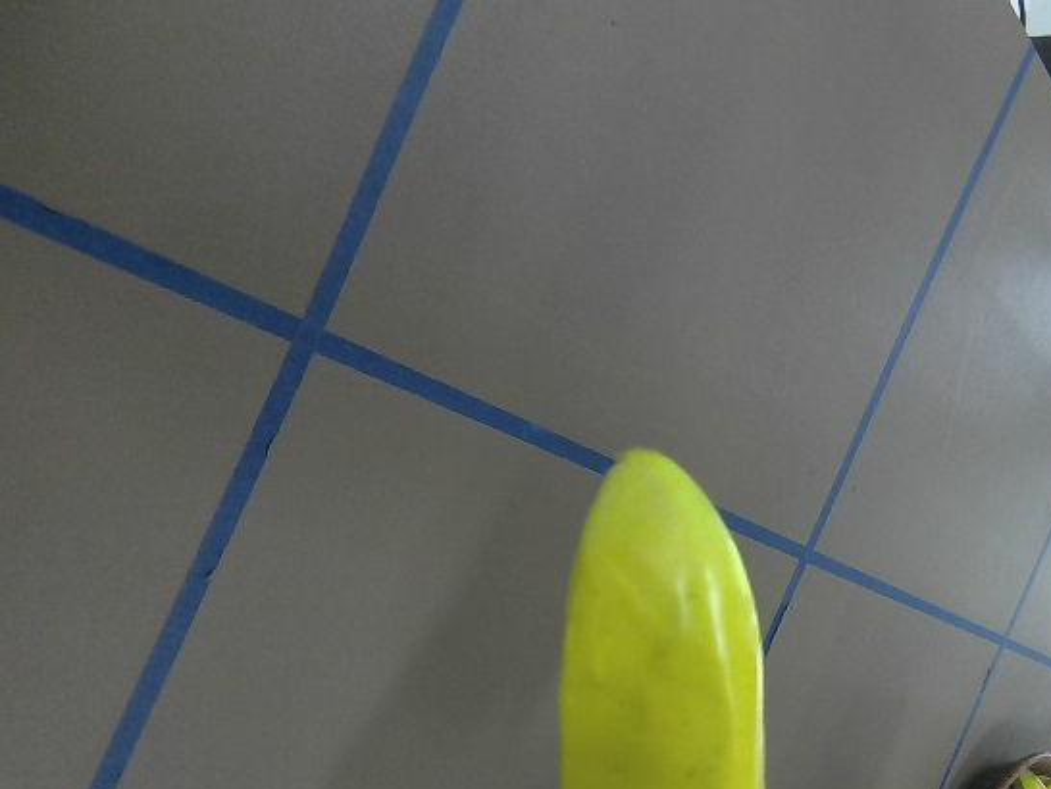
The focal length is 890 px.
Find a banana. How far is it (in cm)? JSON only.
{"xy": [661, 674], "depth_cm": 14.7}
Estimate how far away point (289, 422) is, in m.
0.362
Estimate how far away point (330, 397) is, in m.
0.370
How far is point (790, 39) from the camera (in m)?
0.482
